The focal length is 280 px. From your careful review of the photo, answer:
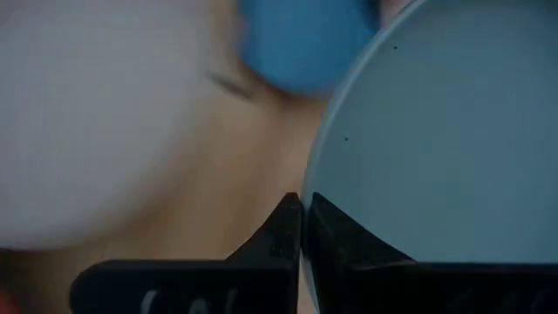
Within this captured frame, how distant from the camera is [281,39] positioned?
0.361 m

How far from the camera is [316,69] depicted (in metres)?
0.353

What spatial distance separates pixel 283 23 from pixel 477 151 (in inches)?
12.00

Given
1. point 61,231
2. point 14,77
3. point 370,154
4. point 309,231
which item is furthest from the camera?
point 14,77

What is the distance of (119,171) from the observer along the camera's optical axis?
31.3 cm

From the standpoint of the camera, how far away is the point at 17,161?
12.09 inches

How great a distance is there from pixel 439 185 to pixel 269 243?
0.101 m

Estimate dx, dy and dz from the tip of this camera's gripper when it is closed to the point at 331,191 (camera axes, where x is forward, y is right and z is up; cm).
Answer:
(0.5, 1.0, 0.6)

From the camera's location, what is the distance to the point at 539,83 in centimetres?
13.0

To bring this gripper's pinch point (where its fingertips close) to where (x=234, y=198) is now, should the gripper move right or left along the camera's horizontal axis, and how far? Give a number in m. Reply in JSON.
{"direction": "left", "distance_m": 0.062}

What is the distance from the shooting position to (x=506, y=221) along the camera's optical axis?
0.475ft

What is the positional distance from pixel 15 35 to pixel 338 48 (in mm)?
399

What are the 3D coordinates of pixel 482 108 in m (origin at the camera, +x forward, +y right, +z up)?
(0.127, 0.092, 0.024)

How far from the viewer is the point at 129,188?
30.9 cm

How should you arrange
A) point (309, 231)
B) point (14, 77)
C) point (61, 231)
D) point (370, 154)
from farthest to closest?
1. point (14, 77)
2. point (61, 231)
3. point (370, 154)
4. point (309, 231)

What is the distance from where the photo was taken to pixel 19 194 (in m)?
0.299

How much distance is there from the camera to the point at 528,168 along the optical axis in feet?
0.460

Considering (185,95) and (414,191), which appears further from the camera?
(185,95)

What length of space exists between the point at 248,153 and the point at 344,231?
262 millimetres

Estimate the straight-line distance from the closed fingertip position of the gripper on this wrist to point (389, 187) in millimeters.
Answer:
41

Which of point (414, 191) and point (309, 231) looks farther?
point (414, 191)

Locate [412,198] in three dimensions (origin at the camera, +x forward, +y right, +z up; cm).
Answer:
(13.0, 6.1, -1.8)

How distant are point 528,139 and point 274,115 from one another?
24.7cm

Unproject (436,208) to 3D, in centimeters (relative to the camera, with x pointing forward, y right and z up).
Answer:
(13.4, 7.4, -2.3)

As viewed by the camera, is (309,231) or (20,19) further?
(20,19)

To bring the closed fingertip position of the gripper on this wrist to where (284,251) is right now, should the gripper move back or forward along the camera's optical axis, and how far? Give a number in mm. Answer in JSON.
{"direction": "back", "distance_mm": 46}

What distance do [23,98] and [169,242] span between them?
241 millimetres
